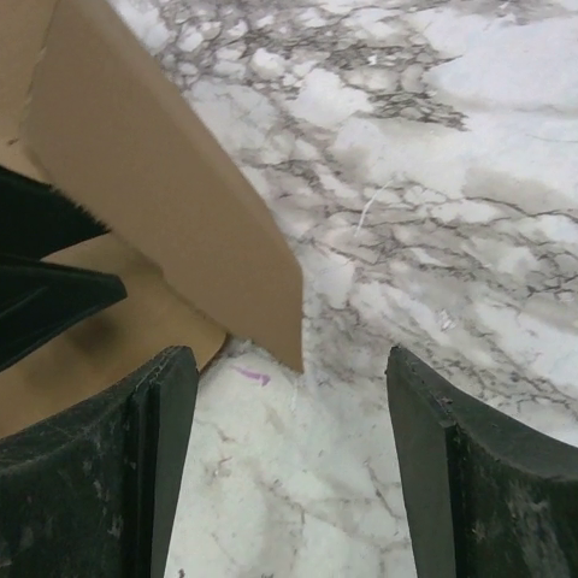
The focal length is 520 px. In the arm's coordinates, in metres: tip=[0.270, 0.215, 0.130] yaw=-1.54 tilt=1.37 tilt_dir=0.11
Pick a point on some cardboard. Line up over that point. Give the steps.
Cardboard: at (96, 131)
Going straight down, the gripper lands at: (385, 439)
Gap right in the picture ≈ -0.036 m
Gap up in the picture ≈ 0.052 m
Picture right, in the arm's axes = (cos(yaw), sin(yaw)) = (cos(-1.54), sin(-1.54)) = (0.031, -1.000)
Picture up, in the arm's axes = (-sin(yaw), cos(yaw)) = (1.000, 0.031)
Move = gap right × picture right + gap up × picture up = -0.036 × (0.031, -1.000) + 0.052 × (1.000, 0.031) = (0.051, 0.038) m
Target = tip + move = (0.270, 0.215) + (0.051, 0.038) = (0.321, 0.253) m
Length of the move = √(0.051² + 0.038²) = 0.064 m
Lined up to begin with (within 0.02 m)? 0.064 ≥ 0.02, so no
